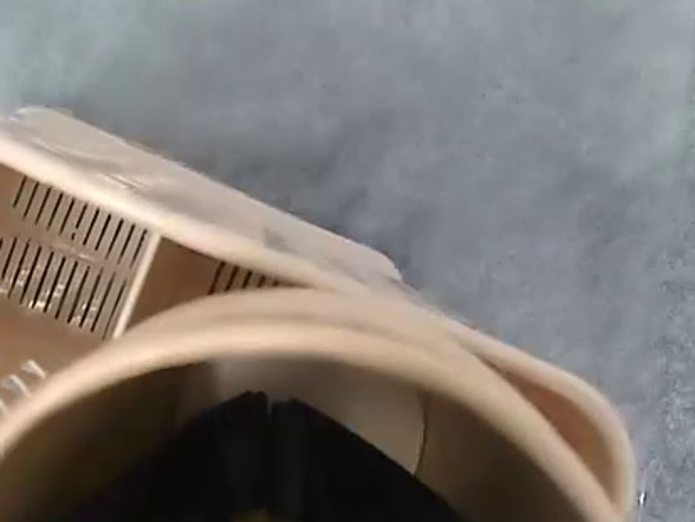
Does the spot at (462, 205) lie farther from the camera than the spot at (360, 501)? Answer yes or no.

Yes

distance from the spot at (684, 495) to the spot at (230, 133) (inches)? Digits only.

8.4

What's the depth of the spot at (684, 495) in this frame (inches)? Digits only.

11.2

